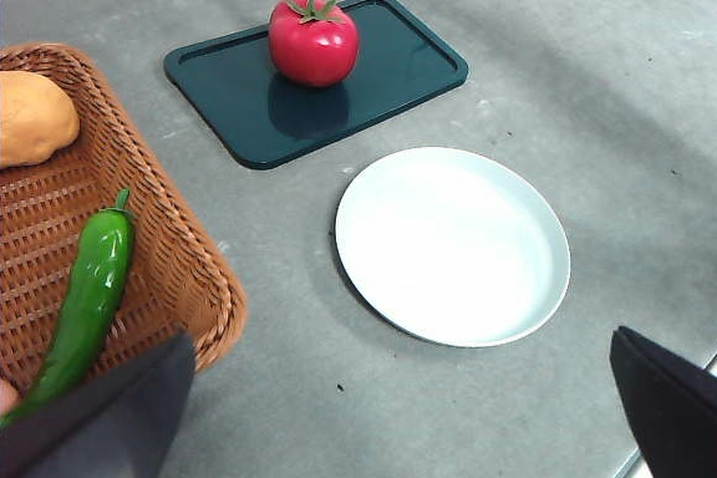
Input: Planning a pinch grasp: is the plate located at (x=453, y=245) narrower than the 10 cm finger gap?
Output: no
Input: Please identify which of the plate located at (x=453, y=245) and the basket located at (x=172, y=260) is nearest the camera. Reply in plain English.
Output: Out of the plate located at (x=453, y=245) and the basket located at (x=172, y=260), closest to the camera is the basket.
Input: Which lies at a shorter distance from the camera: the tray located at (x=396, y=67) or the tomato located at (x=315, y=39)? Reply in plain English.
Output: Comparing the tray located at (x=396, y=67) and the tomato located at (x=315, y=39), the smaller distance from the camera belongs to the tomato.
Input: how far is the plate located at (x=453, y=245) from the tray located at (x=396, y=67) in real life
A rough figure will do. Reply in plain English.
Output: The straight-line distance between the tray located at (x=396, y=67) and the plate located at (x=453, y=245) is 22 cm.
